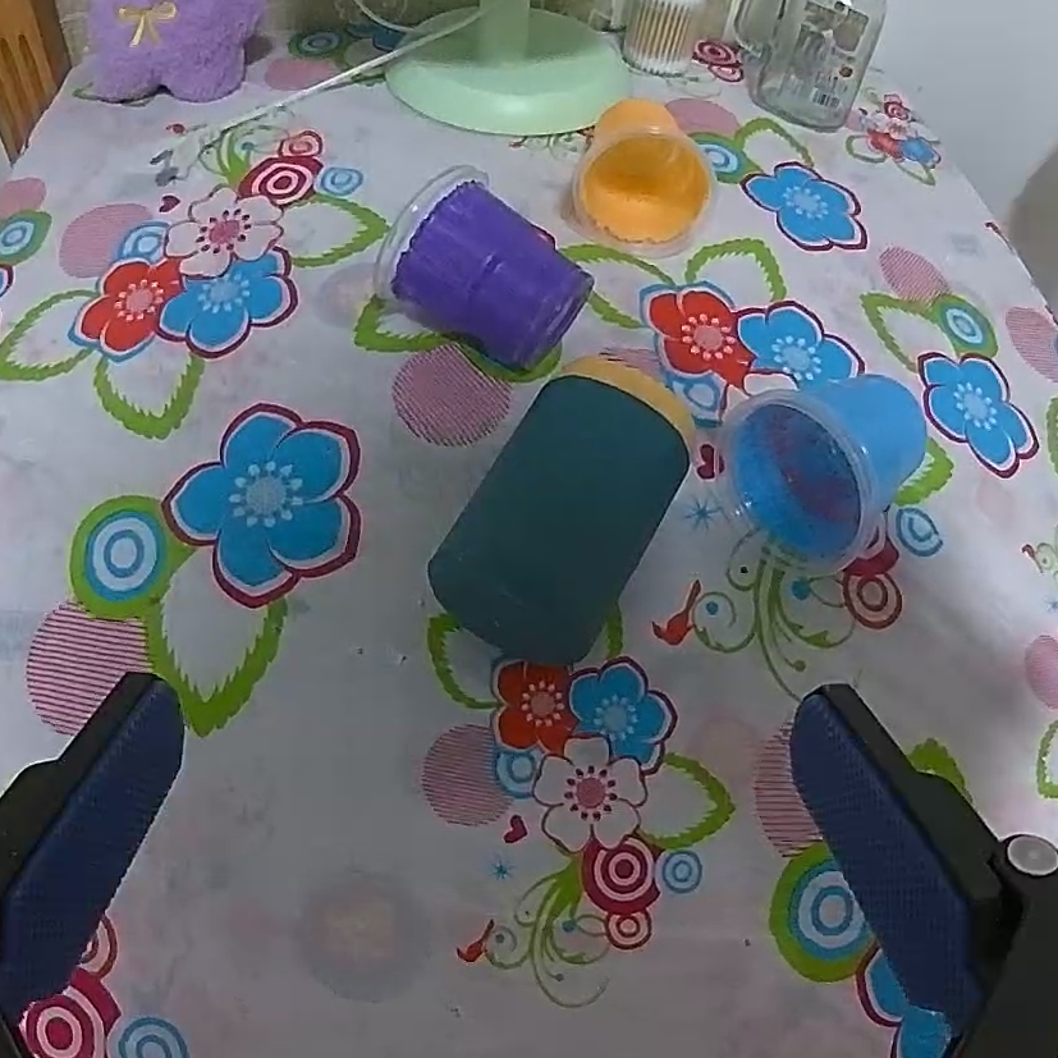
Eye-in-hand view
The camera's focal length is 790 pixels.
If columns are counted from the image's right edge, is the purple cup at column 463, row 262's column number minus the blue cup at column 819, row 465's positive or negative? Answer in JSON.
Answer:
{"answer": "positive"}
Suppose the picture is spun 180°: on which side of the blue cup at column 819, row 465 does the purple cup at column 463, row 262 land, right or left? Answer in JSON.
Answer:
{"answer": "right"}
